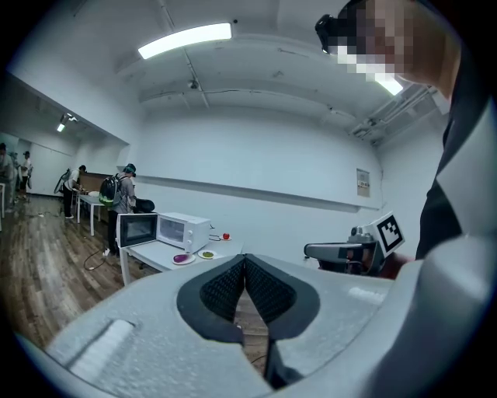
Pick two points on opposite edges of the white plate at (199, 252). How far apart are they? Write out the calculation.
Physical size ≈ 15.8 cm
Edges: (197, 254), (217, 254)
Apparent size = 217 − 197 = 20 px
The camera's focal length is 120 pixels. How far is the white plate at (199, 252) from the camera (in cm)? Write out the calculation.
Depth = focal length × physical size ÷ apparent size = 120 × 15.8 ÷ 20 = 94.8 cm
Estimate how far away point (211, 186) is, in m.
2.063
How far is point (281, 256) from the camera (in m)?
1.910
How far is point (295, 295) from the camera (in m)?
0.045
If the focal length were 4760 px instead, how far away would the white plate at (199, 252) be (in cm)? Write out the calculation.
Depth = focal length × physical size ÷ apparent size = 4760 × 15.8 ÷ 20 = 3760.4 cm
